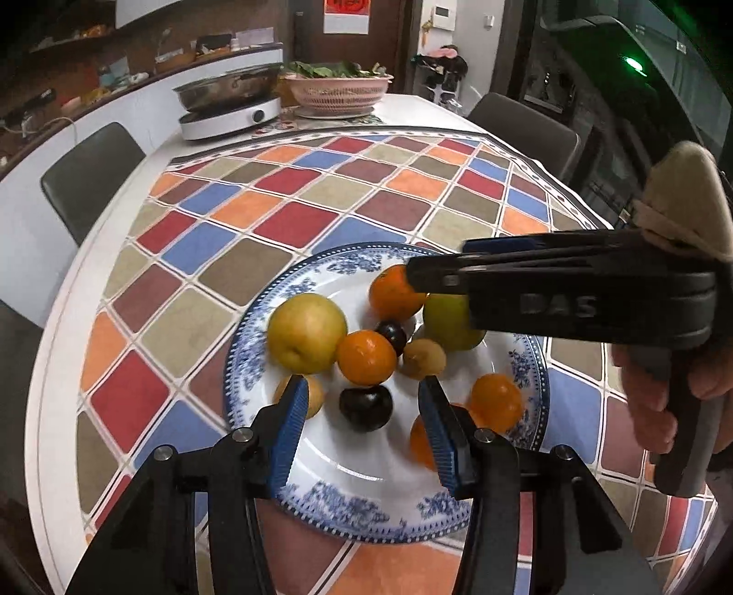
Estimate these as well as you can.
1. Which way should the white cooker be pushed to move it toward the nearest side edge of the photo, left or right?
left
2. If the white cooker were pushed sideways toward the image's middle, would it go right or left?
right
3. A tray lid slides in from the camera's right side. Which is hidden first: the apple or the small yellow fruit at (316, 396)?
the apple
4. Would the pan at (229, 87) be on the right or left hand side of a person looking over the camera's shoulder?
left
